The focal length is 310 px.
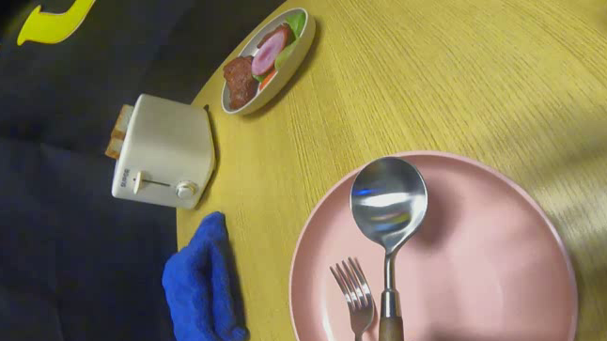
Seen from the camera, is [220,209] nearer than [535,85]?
No

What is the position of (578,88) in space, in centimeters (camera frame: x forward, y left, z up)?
(12.7, -15.6, 7.1)

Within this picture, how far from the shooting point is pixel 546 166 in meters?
0.131

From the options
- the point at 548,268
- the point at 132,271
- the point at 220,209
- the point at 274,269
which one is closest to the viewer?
the point at 548,268

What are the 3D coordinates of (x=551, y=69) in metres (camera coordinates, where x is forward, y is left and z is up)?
(0.144, -0.149, 0.089)

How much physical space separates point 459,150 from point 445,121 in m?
0.029

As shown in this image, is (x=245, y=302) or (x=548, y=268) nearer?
(x=548, y=268)

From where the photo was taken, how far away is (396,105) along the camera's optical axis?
23.1cm

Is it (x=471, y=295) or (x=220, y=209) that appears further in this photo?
(x=220, y=209)

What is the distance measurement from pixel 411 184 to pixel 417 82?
0.418ft

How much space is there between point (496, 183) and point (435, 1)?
0.240 metres

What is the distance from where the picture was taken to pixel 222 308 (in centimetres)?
29.5

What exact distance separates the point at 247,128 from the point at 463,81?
11.44 inches

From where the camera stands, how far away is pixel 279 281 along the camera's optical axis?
271 millimetres

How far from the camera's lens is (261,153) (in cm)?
36.1

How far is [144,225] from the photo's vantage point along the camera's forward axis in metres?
0.592

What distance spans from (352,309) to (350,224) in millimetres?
70

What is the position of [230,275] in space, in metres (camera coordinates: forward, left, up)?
(0.341, 0.092, -0.135)

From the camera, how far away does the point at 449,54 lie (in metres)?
0.211

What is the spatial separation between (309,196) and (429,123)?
124 millimetres

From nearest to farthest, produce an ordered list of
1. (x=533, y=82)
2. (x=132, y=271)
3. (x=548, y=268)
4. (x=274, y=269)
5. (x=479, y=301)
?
(x=548, y=268), (x=479, y=301), (x=533, y=82), (x=274, y=269), (x=132, y=271)

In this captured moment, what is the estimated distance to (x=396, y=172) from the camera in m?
0.147

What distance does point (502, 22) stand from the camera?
18.4cm
